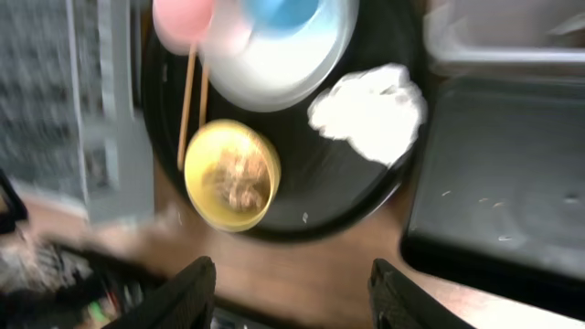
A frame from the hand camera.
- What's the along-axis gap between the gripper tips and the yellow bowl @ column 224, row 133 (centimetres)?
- 25.4 centimetres
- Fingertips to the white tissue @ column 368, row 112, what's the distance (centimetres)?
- 22.5 centimetres
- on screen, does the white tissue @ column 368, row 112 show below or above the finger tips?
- Above
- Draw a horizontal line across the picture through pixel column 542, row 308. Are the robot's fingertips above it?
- Yes
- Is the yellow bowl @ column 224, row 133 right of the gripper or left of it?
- Left
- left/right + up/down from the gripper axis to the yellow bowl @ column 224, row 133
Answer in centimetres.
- Left by 7.7 centimetres, down by 4.0 centimetres
